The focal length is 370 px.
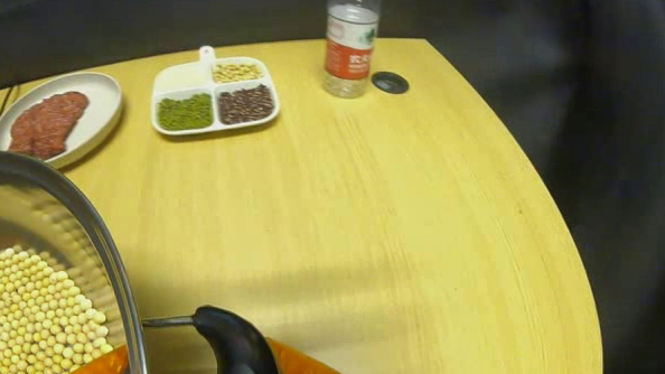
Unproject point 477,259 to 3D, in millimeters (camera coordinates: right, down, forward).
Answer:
(152, 76, 339)

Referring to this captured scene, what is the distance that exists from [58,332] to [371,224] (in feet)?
0.924

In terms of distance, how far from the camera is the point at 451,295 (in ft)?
1.022

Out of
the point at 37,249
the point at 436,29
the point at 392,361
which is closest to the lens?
the point at 37,249

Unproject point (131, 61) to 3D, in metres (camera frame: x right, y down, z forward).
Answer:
(-0.314, -0.247, 0.497)

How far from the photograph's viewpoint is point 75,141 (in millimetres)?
368

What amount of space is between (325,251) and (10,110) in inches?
19.49

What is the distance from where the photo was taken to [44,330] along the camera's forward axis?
12.6 centimetres

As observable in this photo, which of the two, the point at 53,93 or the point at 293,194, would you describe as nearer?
the point at 293,194

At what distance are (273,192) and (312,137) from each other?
9.9 cm

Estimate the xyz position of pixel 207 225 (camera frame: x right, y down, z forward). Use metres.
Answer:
(-0.118, 0.042, 0.326)

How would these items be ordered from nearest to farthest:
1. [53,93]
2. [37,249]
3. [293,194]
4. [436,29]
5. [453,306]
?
[37,249] → [453,306] → [293,194] → [53,93] → [436,29]

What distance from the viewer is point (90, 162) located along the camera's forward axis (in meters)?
0.357

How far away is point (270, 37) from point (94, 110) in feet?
1.017

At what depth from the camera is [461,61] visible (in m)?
0.644

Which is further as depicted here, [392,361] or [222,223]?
[222,223]

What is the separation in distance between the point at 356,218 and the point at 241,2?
399 mm

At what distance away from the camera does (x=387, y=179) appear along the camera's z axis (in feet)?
1.275

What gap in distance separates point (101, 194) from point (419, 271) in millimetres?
341

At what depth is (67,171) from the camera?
13.63 inches

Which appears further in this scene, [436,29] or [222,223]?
[436,29]

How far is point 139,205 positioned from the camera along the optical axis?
330 millimetres

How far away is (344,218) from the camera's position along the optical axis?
349mm
